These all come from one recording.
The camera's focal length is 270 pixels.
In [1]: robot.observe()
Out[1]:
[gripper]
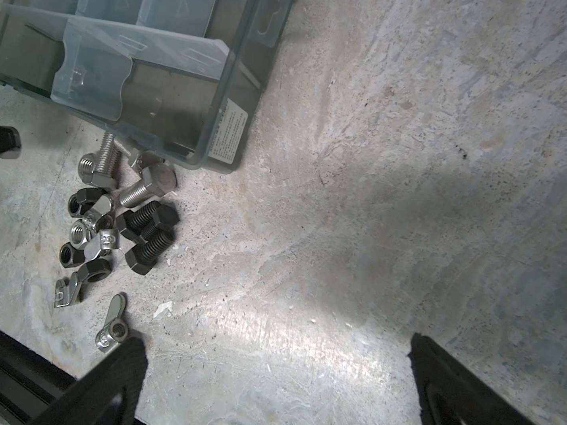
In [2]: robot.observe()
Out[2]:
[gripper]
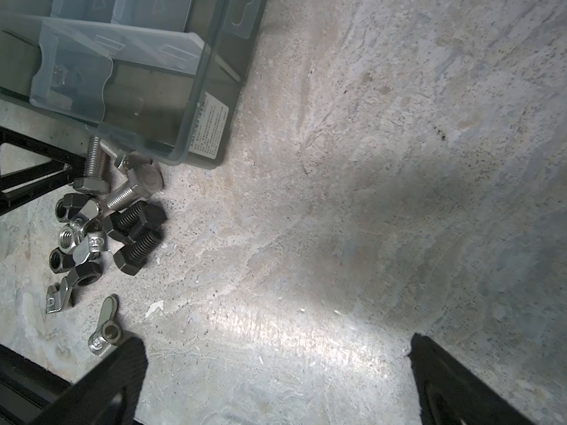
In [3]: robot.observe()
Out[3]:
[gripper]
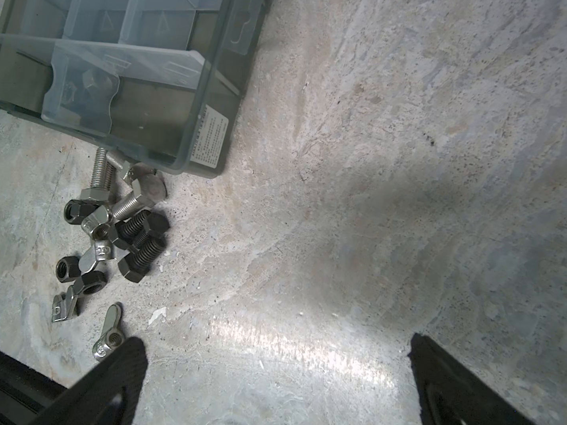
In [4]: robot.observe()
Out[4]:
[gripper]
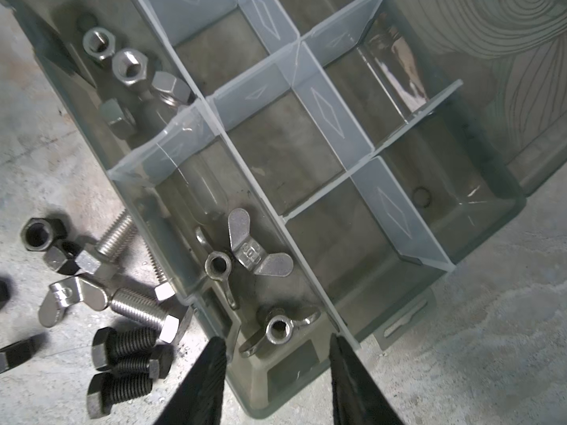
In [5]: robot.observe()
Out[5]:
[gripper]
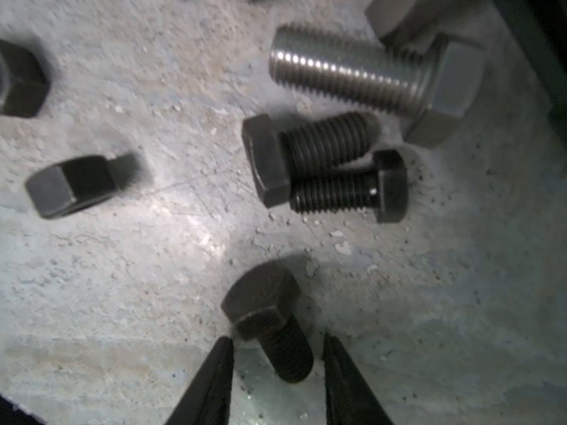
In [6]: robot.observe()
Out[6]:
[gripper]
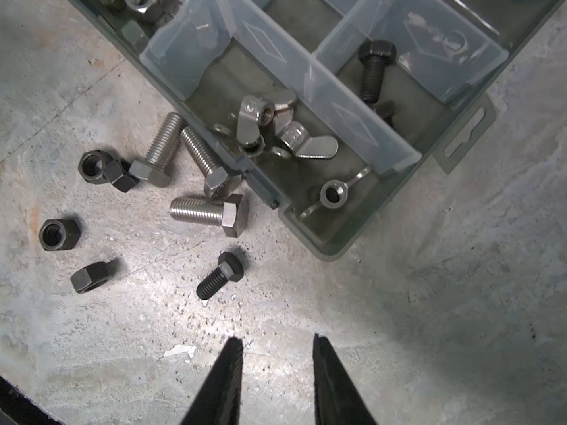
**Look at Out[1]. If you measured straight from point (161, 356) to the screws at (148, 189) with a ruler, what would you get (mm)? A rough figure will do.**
124mm

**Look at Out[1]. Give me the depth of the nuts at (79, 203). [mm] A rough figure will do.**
238mm

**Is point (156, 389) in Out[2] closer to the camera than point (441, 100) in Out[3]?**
No

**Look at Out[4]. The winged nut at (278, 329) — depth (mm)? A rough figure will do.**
181mm

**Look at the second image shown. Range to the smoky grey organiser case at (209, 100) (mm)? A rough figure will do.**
159mm

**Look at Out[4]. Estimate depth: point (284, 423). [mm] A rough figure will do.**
192mm

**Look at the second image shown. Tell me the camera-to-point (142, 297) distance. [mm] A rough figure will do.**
220mm

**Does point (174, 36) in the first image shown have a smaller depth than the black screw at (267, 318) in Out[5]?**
No

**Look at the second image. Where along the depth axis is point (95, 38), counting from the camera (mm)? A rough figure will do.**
192mm

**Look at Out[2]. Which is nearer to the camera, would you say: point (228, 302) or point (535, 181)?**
Point (535, 181)

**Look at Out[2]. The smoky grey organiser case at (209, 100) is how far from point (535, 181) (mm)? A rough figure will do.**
175mm

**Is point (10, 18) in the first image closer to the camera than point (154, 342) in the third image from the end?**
No

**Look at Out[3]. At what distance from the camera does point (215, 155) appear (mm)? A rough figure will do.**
187mm

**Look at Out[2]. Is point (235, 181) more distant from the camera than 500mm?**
No

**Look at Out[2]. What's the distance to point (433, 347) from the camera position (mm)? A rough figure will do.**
90mm

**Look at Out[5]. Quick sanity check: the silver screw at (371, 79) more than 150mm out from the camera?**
No

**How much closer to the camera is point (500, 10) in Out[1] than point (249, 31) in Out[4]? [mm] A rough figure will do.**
52mm

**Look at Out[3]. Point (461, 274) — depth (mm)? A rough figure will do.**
146mm

